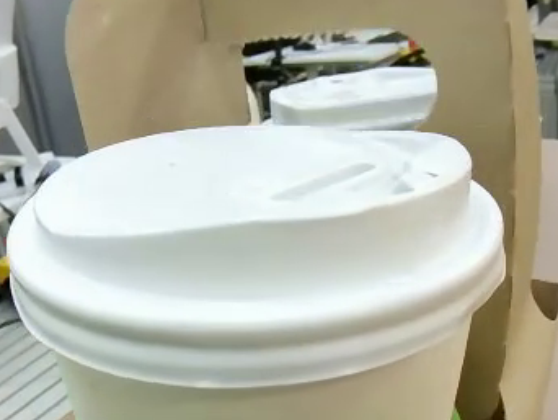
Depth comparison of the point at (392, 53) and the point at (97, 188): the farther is the point at (392, 53).
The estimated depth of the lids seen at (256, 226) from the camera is 2.7 inches.
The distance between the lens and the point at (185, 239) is 2.7 inches.
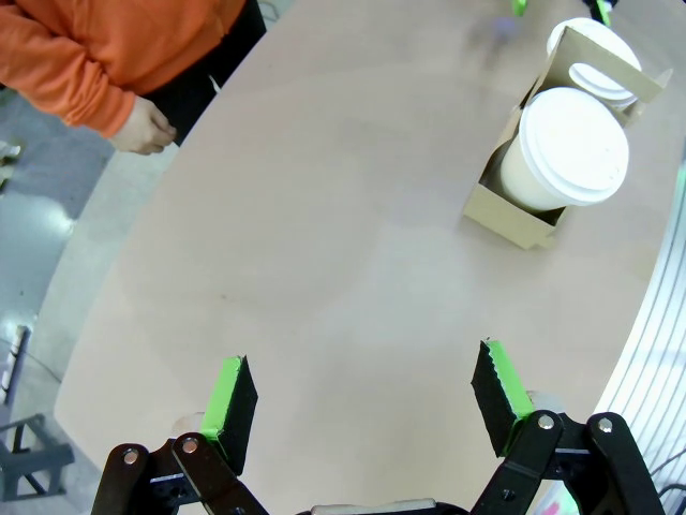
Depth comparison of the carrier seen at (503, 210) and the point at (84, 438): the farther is the point at (84, 438).
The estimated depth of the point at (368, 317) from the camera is 16.0 inches.
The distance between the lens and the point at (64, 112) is 16.5 inches.
